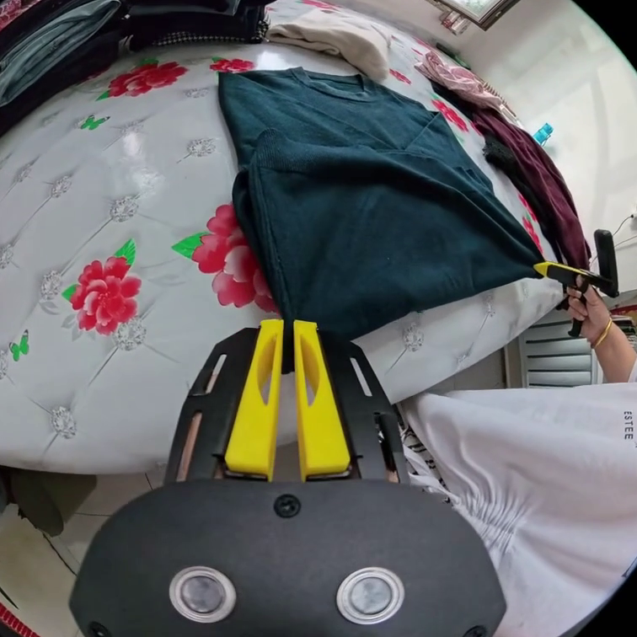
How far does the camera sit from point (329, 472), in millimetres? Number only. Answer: 61
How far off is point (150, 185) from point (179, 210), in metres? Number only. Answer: 0.050
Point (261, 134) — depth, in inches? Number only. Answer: 8.3
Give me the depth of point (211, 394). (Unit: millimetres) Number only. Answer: 75
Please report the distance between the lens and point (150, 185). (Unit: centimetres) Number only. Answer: 18.2
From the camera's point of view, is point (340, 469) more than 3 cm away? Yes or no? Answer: yes
